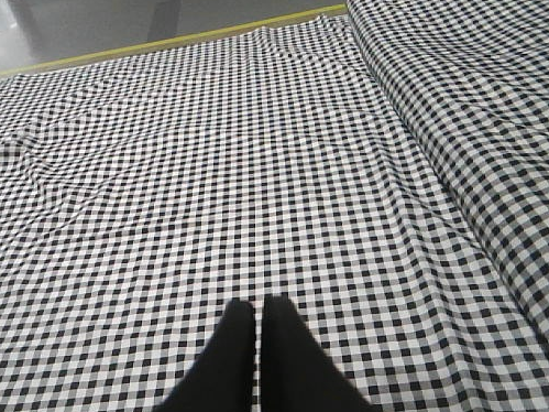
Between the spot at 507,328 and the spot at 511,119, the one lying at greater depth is the spot at 511,119.
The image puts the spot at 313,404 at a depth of 76 millimetres.
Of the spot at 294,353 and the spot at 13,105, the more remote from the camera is the spot at 13,105.
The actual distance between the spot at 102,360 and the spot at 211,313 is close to 140 millimetres.
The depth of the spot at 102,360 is 652 millimetres.
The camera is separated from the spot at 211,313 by 679 millimetres.
